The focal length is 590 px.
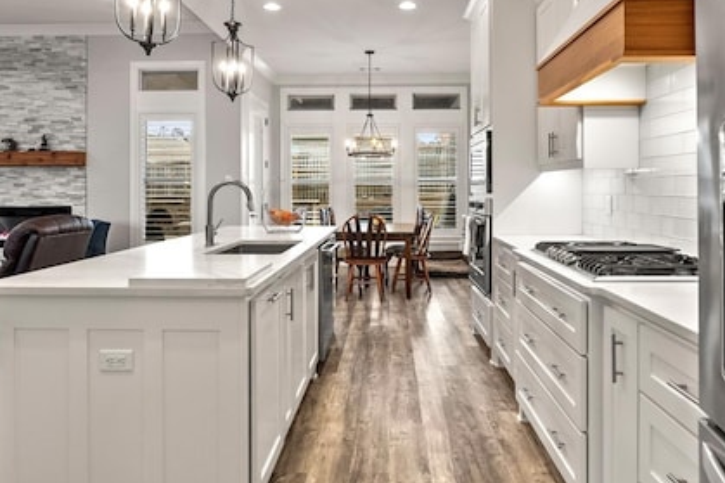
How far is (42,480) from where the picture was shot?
2.11 meters

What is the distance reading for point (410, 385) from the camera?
3.76 m

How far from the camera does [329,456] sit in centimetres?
280

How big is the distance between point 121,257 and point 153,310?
2.89 feet

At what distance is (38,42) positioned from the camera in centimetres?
685

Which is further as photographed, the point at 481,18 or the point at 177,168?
the point at 177,168

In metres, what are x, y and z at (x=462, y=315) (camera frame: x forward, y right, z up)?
(5.70, 0.96, -0.70)

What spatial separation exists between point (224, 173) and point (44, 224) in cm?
331

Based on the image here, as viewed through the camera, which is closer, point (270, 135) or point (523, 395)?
point (523, 395)

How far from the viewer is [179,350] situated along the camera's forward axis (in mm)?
2050

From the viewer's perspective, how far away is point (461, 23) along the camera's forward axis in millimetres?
6156

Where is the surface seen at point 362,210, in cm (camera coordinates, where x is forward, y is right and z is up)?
(947, 1, 51)

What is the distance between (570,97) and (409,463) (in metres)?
1.91

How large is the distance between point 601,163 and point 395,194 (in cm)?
640

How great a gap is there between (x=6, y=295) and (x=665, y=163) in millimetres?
2774

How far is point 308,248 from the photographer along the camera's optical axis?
328 centimetres

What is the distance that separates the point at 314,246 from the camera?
11.5 ft

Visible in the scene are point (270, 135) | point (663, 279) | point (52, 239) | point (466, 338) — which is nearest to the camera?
point (663, 279)

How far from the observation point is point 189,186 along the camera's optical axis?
707 cm

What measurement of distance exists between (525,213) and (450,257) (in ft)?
17.0

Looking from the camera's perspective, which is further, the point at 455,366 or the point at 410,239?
the point at 410,239

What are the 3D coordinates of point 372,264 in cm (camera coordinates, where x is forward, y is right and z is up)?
(650, 12, -23)

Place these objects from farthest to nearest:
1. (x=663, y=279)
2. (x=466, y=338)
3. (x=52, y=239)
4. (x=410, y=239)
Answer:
(x=410, y=239), (x=466, y=338), (x=52, y=239), (x=663, y=279)
